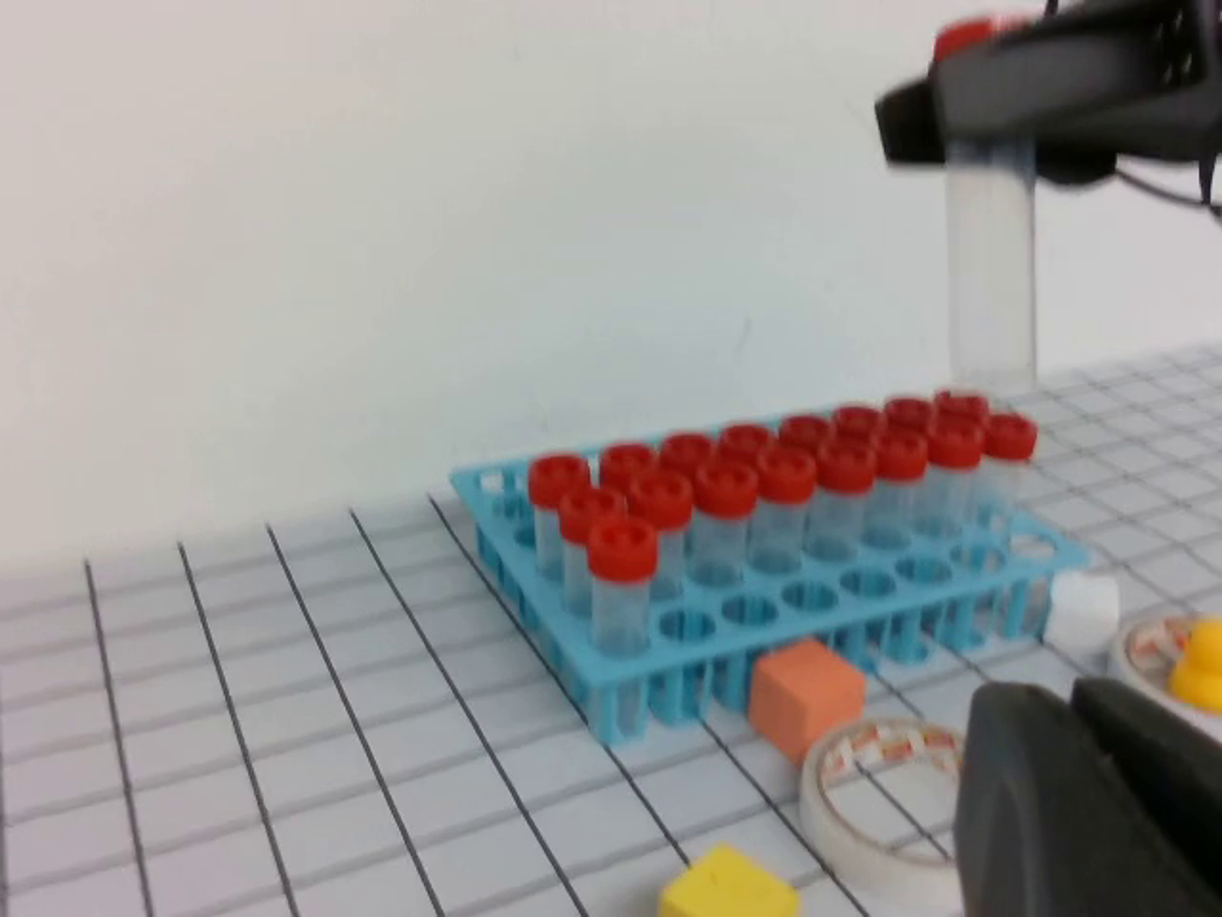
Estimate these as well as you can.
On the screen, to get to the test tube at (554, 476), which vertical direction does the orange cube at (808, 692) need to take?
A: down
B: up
B
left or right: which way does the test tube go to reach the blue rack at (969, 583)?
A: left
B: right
B
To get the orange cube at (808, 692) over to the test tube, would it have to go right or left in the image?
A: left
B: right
A
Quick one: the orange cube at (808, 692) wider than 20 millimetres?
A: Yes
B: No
A
